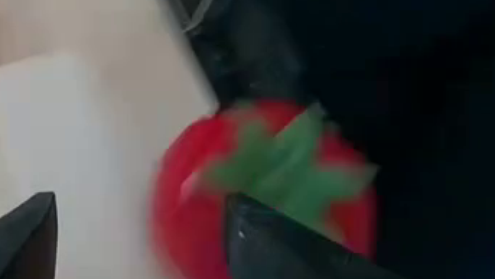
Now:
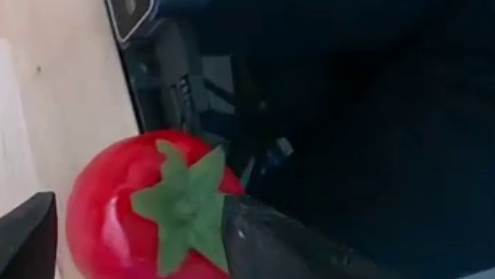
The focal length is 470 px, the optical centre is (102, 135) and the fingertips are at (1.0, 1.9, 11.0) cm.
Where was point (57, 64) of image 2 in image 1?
[122, 65]
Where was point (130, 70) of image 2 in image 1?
[204, 58]
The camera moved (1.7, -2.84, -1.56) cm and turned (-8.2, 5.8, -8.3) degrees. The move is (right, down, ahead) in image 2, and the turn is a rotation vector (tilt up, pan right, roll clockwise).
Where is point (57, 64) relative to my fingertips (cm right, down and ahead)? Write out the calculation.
Same point in image 1: (122, 65)
Lens distortion: small
Without the rotation = (122, 65) rotated by (8.2, -5.8, 8.3) degrees = (90, -5)
Shift in y = -5 - 64 = -69 px
Pixels from centre = -5 - 135 = -140 px
Depth = (focal length * move down - pixels from centre * move ahead) / shift = (470 * (-2.84) - (-140) * (-1.56)) / (-69) = (-1334.8 - 218.4) / (-69) = -1553.2 / (-69) = 22.5 cm
Right of the camera = (x - centre x) * depth / focal length = (57 - 102) * 22.5 / 470 = -2.2 cm
Down from the camera = (y - centre y) * depth / focal length = (64 - 135) * 22.5 / 470 = -3.4 cm
From the fingertips = (right, down, depth) - fingertips = (-2.2, -3.4, 22.5) - (1.0, 1.9, 11.0) = (-3.2, -5.3, 11.5) cm
Between the fingers? no
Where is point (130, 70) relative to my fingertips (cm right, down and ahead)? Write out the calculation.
Same point in image 1: (204, 58)
Lens distortion: small
Without the rotation = (204, 58) rotated by (8.2, -5.8, 8.3) degrees = (173, 2)
Shift in y = 2 - 70 = -68 px
Pixels from centre = 2 - 135 = -133 px
Depth = (focal length * move down - pixels from centre * move ahead) / shift = (470 * (-2.84) - (-133) * (-1.56)) / (-68) = (-1334.8 - 207.48) / (-68) = -1542.28 / (-68) = 22.7 cm
Right of the camera = (x - centre x) * depth / focal length = (130 - 102) * 22.7 / 470 = 1.4 cm
Down from the camera = (y - centre y) * depth / focal length = (70 - 135) * 22.7 / 470 = -3.1 cm
From the fingertips = (right, down, depth) - fingertips = (1.4, -3.1, 22.7) - (1.0, 1.9, 11.0) = (0.4, -5.0, 11.7) cm
Between the fingers? no
